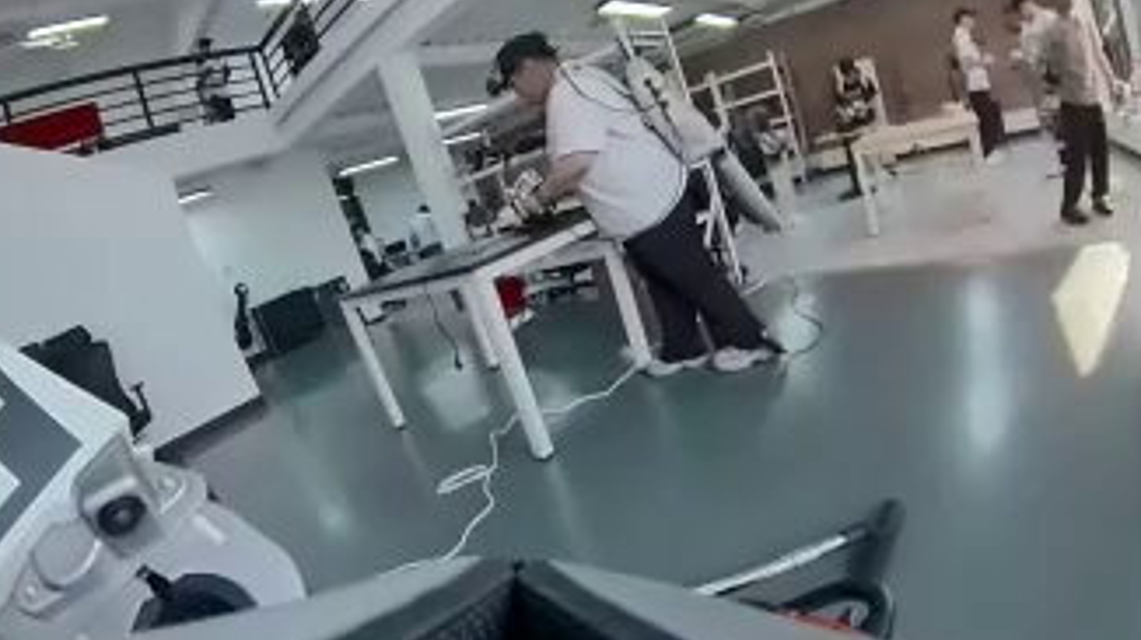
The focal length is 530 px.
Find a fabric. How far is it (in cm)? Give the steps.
Location: (635, 180)
Endpoints: (553, 86), (659, 216)
Size in pixels = √((659 - 553)² + (216 - 86)²) = 168 px
Physical size ≈ 59.3 cm
Depth = focal length · physical size / size in pixels = 530 · 59.3 / 168 = 187.1 cm
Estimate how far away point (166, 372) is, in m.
3.261
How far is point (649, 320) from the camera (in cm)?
275.5
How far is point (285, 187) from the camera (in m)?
6.086
